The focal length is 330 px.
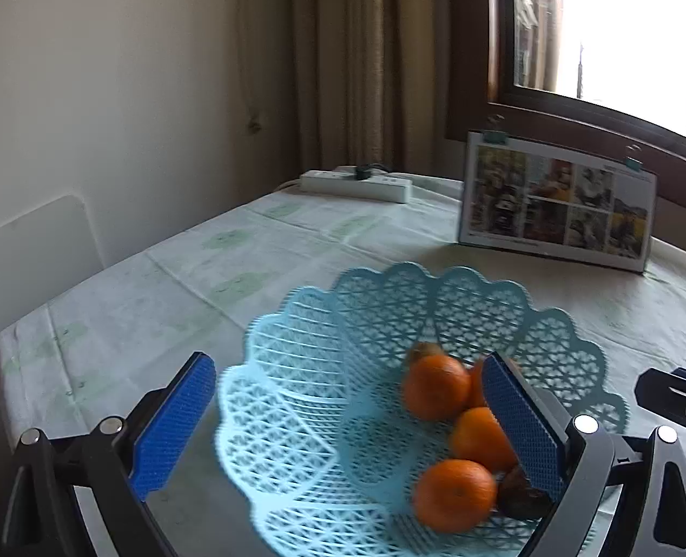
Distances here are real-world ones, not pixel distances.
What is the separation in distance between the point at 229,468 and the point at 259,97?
86.7 centimetres

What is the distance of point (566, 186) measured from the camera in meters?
0.34

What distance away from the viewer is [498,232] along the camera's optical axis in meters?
0.38

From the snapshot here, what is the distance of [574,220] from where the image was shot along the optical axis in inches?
13.71

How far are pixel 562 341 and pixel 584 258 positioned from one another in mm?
250

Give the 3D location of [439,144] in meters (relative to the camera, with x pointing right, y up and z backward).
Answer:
(0.268, 0.371, -0.842)

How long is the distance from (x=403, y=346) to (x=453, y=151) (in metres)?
0.77

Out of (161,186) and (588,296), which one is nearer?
(588,296)

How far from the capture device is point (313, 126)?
2.762ft

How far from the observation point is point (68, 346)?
0.761 ft

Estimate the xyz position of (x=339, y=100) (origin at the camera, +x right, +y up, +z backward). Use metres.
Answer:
(-0.010, 0.463, -0.781)

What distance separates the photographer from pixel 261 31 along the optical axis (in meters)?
0.67

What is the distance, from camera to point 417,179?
592 millimetres

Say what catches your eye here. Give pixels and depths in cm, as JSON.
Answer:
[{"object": "pale tablecloth", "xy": [160, 287], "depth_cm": 32.3}, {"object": "light-blue lattice basket", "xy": [295, 368], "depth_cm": 20.2}]

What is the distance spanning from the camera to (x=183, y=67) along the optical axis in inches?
22.56

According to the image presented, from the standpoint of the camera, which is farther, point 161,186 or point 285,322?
point 161,186

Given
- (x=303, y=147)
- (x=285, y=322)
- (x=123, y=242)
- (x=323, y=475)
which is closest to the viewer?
(x=323, y=475)

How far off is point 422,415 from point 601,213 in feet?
1.21
